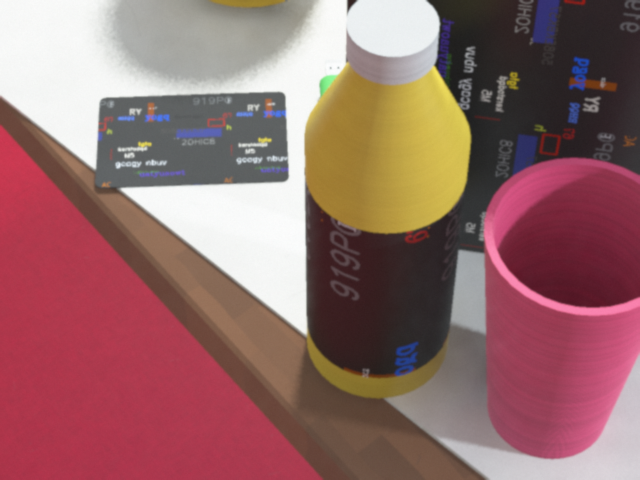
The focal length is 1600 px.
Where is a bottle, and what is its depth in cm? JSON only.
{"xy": [384, 205], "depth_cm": 54.2}
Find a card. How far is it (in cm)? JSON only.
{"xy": [192, 140], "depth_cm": 72.2}
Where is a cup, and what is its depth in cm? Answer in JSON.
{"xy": [571, 262], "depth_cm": 60.4}
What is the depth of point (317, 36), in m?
0.763
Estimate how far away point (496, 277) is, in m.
0.544
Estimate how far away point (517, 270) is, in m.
0.599
